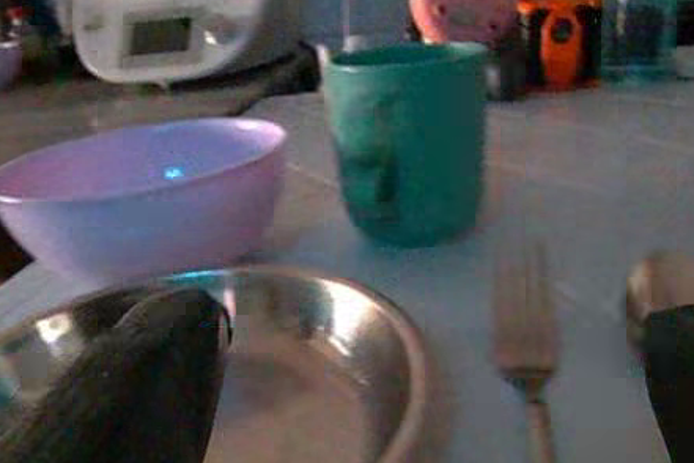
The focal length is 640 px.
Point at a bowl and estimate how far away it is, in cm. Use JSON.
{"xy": [128, 203], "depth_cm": 24.2}
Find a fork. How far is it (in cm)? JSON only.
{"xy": [523, 306], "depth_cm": 25.8}
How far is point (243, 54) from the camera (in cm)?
78.2
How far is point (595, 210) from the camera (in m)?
0.355
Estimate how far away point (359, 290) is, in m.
0.227
